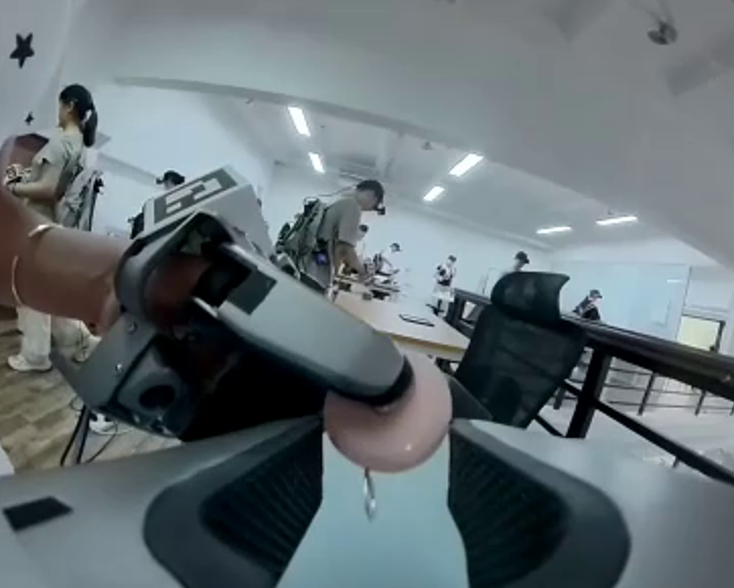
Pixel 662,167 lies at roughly 2.08 m from the camera.
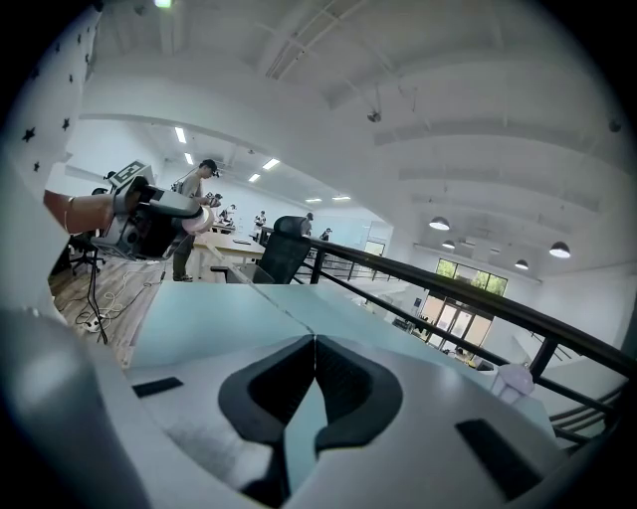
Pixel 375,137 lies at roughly 2.74 m from the camera.
